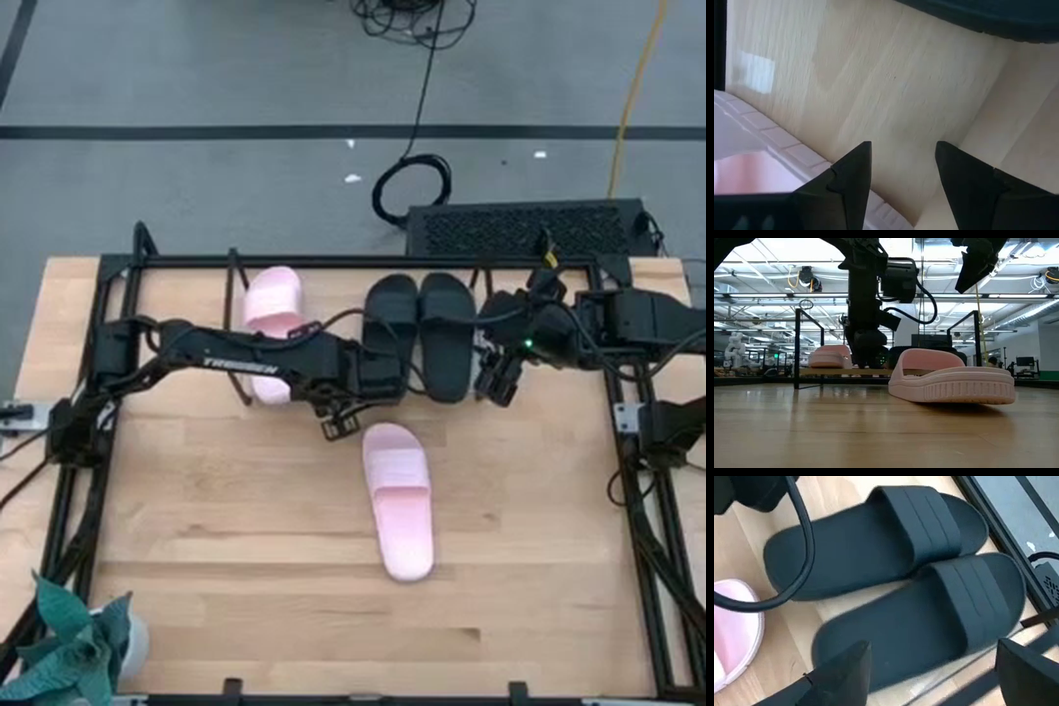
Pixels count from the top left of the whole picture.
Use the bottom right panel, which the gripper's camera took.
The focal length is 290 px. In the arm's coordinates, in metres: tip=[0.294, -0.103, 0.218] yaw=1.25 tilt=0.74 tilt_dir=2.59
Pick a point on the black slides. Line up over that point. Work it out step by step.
Black slides: at (912, 591)
Where the gripper would land: (877, 685)
Error right in the picture ≈ 0.031 m
Error up in the picture ≈ 0.091 m
Picture right, in the arm's axes = (cos(yaw), sin(yaw)) = (cos(1.25), sin(1.25)) = (0.315, 0.949)
Picture up, in the arm's axes = (-sin(yaw), cos(yaw)) = (-0.949, 0.315)
Move = error right × picture right + error up × picture up = 0.031 × (0.315, 0.949) + 0.091 × (-0.949, 0.315) = (-0.077, 0.058) m
New position = tip + move = (0.294, -0.103) + (-0.077, 0.058) = (0.217, -0.045) m
Distance to move = √((-0.077)² + 0.058²) = 0.096 m
Lined up to begin with (within 0.02 m)? 0.096 ≥ 0.02, so no
